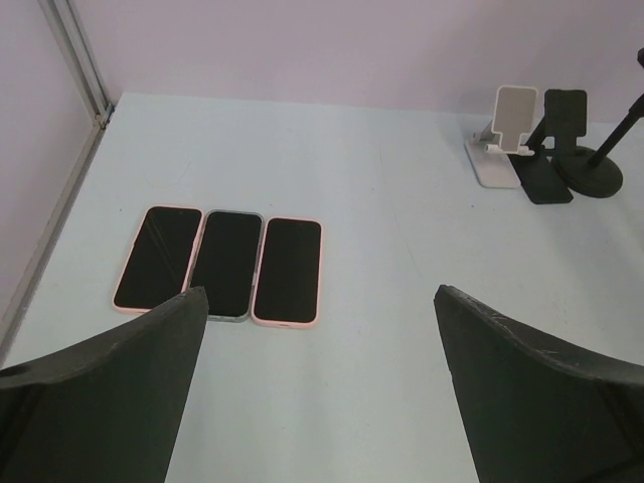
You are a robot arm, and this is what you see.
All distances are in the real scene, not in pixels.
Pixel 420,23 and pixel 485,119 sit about 22.5 cm from each other.
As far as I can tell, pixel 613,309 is 49.8 cm from the camera.
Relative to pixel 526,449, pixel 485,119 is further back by 63.2 cm.
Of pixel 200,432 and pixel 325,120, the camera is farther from pixel 325,120.
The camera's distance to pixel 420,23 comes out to 58.3 cm.
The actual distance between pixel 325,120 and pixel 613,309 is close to 49.9 cm.
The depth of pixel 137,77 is 62.7 cm.
